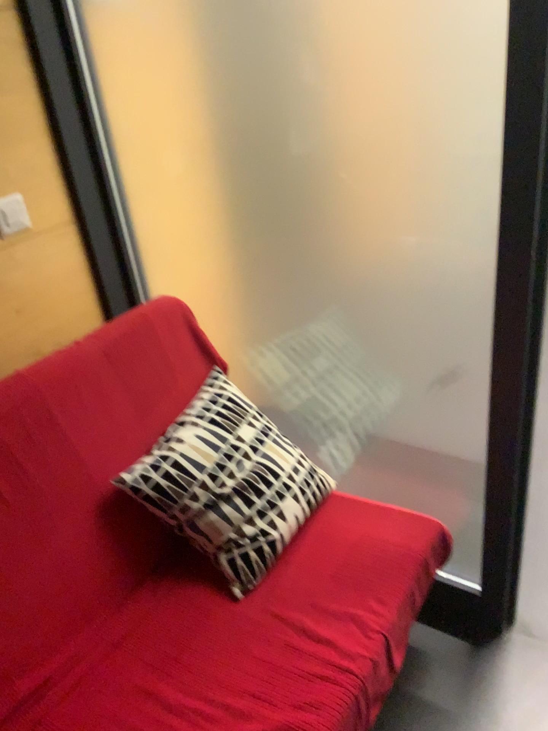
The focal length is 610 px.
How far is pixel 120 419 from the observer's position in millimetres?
1448

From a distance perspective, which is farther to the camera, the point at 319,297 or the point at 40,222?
the point at 319,297

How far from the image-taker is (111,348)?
4.75ft

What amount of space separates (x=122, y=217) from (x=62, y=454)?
2.45ft

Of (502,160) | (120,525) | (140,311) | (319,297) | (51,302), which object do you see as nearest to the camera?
(502,160)

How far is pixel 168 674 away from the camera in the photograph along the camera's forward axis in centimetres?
119

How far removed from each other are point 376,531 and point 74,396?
0.76 meters

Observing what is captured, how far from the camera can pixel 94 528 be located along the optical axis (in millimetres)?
1366

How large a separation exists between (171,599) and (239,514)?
9.3 inches

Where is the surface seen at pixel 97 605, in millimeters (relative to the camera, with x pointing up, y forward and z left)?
(-544, 1342, 386)

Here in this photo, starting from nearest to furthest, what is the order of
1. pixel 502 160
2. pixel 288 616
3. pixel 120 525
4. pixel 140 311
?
pixel 502 160
pixel 288 616
pixel 120 525
pixel 140 311

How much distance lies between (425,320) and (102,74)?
42.0 inches

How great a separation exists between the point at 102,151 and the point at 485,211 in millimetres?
1023

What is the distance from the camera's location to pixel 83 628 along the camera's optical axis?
4.28ft

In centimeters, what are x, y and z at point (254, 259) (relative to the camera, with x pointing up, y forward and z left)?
(28, 172, 5)

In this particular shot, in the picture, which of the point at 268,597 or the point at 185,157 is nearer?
the point at 268,597

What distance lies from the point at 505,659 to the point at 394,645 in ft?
1.26

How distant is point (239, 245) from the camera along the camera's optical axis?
1720 millimetres

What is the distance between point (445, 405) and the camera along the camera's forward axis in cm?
204

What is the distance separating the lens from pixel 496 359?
48.6 inches

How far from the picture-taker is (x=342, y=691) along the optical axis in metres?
1.12

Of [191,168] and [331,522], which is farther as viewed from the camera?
[191,168]

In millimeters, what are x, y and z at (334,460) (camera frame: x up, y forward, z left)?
(-292, 1748, -175)
